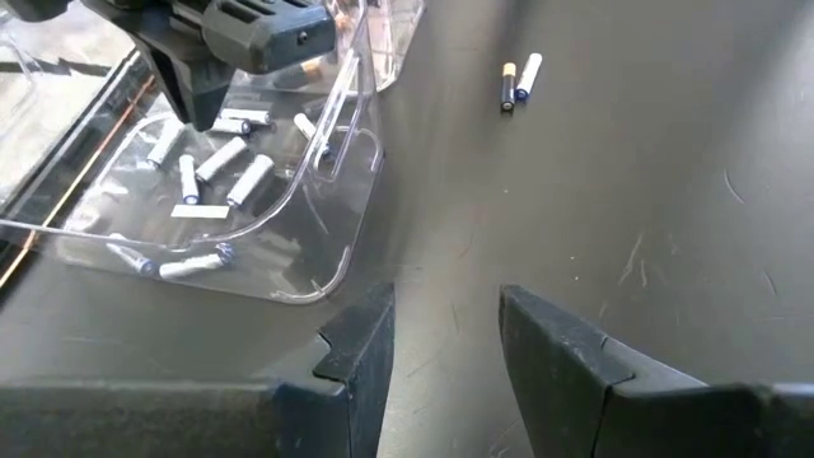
Is the target, the copper-tipped battery at [510, 70], left or right of where the fingers are?
(A) right
(B) left
-> (A) right
Sideways adjustment for the white AAA battery at [191, 197]?
(A) left 0.17 meters
(B) right 0.17 meters
-> (A) left 0.17 meters
My hand camera: how far up or down to the copper-tipped battery at [510, 70] from my aim?
(A) down 0.07 meters
(B) up 0.07 meters
-> (B) up 0.07 meters
Determine the axial distance between the fingertips and the white AAA battery at [191, 197].
(A) 0.35 meters
(B) 0.19 meters
(C) 0.11 meters
(D) 0.06 meters
-> (B) 0.19 meters
How far must the jaws travel forward to reach the level of the copper-tipped battery at [510, 70]?
(A) 0.93 meters
(B) 0.48 meters
(C) 1.80 meters
(D) 0.25 meters
-> (D) 0.25 meters
